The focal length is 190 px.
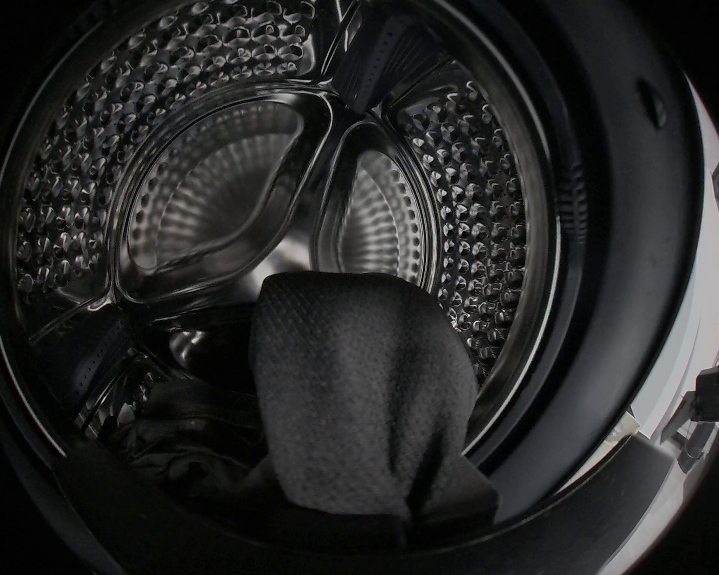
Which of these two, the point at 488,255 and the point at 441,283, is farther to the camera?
the point at 441,283

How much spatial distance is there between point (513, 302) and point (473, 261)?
0.290 feet

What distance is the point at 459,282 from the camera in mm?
293

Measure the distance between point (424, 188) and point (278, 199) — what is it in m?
0.224

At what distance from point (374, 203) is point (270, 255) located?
0.569 feet

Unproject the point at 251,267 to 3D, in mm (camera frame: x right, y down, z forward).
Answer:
(-119, -22, 201)

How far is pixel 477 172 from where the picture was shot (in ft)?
0.656

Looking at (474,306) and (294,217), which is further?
(474,306)

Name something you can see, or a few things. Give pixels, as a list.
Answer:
- dark grey knitted cloth (360, 389)

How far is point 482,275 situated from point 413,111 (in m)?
0.244

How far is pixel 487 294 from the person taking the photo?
0.246m

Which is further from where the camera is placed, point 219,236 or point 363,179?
point 363,179

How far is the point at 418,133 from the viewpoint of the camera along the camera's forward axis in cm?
22.0

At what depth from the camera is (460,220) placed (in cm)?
26.3

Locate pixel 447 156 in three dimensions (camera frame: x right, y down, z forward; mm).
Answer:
(120, -175, 217)

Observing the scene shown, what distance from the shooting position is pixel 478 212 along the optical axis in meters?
0.230

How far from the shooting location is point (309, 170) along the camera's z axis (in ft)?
0.685

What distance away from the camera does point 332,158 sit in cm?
21.9
